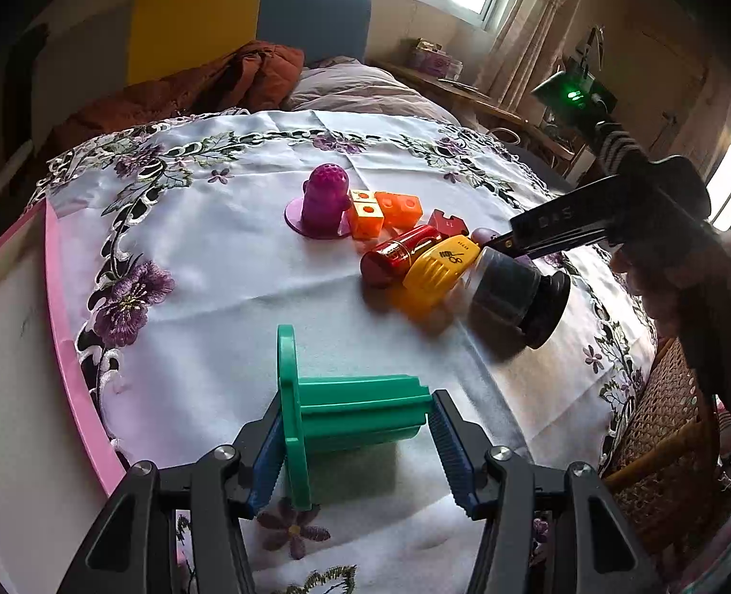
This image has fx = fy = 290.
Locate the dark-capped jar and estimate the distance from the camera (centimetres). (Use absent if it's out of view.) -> <516, 297>, 17.1 cm
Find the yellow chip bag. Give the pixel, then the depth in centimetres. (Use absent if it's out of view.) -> absent
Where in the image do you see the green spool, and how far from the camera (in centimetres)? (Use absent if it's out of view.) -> <349, 414>, 9.6 cm
